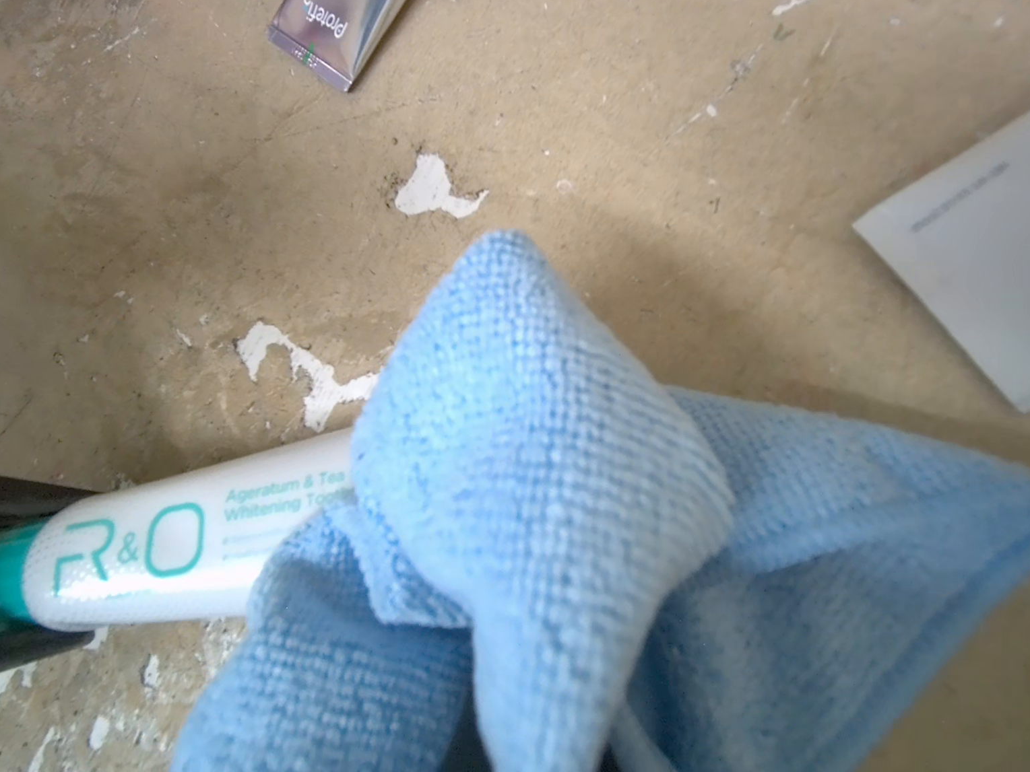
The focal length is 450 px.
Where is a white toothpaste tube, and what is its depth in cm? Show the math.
Position in the image: (156, 551)
Endpoints: (147, 483), (183, 619)
Span in the image = √((183 - 147)² + (619 - 483)²) = 141 px
Real span ≈ 3.3 cm
Distance = focal length · real span / span in the image = 450 · 3.3 / 141 = 10.5 cm
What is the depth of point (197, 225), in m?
0.170
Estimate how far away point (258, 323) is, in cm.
15.1
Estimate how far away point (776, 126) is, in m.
0.121
